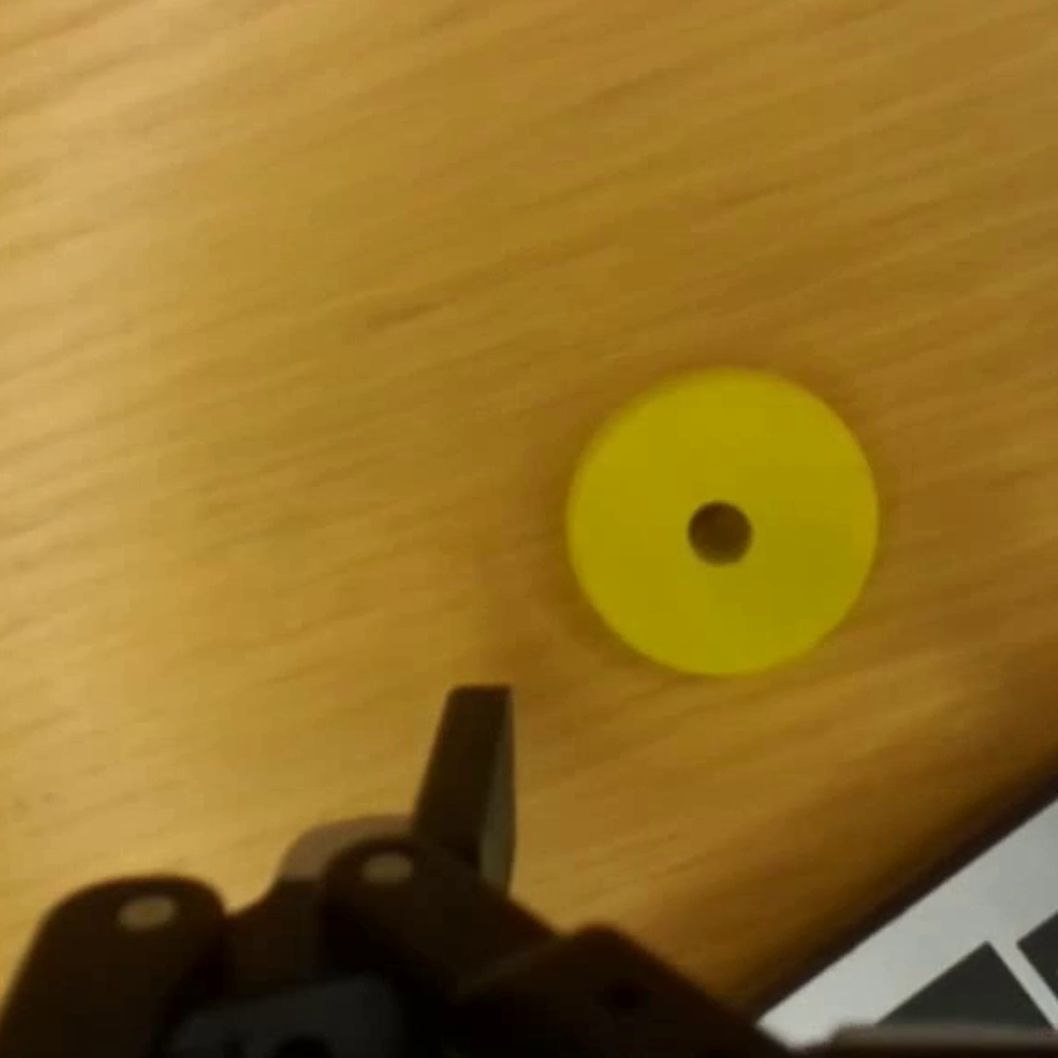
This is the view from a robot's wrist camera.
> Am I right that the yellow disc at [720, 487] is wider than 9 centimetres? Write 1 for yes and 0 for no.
0
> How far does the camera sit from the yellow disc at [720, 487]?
~0.156 metres.
